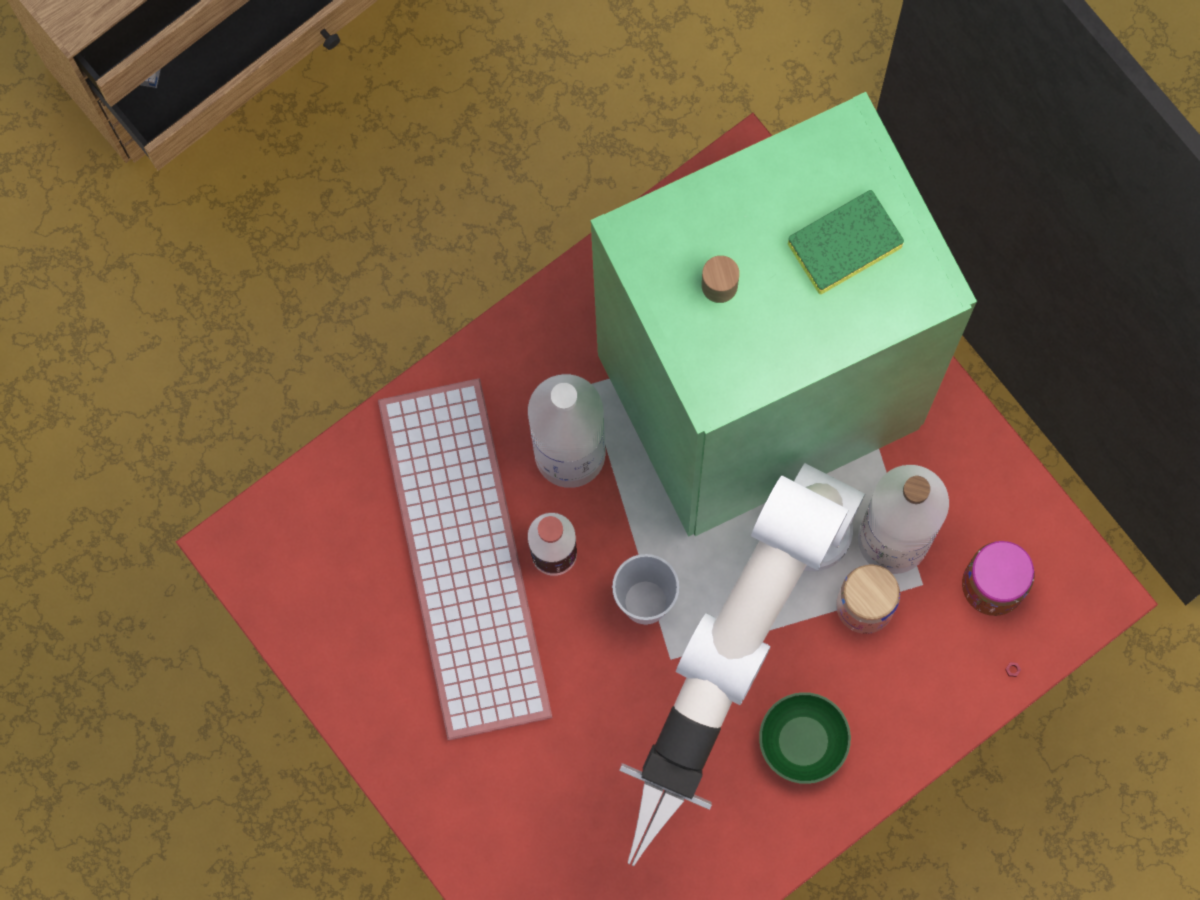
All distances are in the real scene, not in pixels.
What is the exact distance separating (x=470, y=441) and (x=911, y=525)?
0.594 m

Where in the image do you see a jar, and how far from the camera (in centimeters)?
[868,599], 348.9 centimeters

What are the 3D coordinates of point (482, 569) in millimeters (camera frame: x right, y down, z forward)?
(-144, 147, 3598)

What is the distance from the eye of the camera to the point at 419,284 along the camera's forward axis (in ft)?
15.304

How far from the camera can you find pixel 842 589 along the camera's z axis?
3.511m

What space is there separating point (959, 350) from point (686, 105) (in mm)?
592

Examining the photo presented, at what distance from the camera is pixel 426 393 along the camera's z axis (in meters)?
3.646

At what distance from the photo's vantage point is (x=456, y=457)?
11.895ft

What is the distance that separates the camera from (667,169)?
4700mm

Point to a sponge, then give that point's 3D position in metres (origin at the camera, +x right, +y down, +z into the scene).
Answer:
(845, 242), at (0.257, -0.217, 3.063)

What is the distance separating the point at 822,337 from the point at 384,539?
781 mm

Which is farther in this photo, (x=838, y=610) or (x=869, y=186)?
(x=838, y=610)

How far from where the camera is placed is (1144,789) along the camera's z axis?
4.481 meters

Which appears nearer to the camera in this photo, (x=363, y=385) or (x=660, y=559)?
(x=660, y=559)

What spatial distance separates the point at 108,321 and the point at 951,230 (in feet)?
4.430

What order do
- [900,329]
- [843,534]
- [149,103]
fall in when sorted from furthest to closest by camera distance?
[149,103] > [843,534] > [900,329]

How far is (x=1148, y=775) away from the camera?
14.715ft

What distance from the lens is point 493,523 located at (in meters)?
3.607

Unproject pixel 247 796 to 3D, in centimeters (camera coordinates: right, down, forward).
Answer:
(-54.1, 53.2, 449.5)
